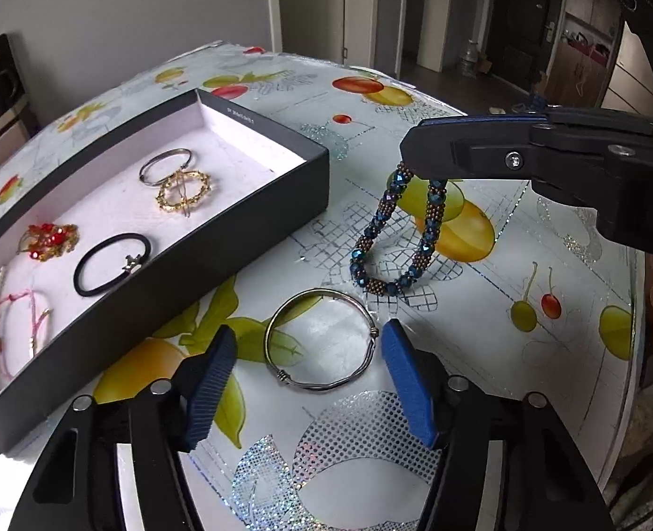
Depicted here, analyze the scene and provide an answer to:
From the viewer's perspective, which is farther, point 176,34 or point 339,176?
point 176,34

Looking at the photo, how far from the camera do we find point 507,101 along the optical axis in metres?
2.17

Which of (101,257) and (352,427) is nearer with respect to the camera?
(352,427)

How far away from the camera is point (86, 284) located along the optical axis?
0.13 metres

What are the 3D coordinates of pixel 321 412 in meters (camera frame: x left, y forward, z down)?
(0.001, 0.107, 0.060)

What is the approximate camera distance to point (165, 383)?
7.1 centimetres

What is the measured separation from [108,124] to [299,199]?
33.5 centimetres

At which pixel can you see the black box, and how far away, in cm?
[197, 256], 11.5 cm

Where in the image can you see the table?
(522, 275)

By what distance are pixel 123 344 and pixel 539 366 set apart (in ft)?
0.68

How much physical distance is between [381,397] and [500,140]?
0.339ft

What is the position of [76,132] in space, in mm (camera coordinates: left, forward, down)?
(361, 270, -192)

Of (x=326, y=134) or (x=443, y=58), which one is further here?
(x=443, y=58)

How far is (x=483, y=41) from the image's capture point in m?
2.34

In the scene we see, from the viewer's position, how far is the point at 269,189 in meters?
0.12

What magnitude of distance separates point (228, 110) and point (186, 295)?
142mm

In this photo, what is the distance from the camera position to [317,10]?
4.872 ft

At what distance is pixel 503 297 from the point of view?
137mm

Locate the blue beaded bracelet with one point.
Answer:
(397,240)

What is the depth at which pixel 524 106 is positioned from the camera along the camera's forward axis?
6.876 feet

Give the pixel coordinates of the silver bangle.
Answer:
(320, 340)
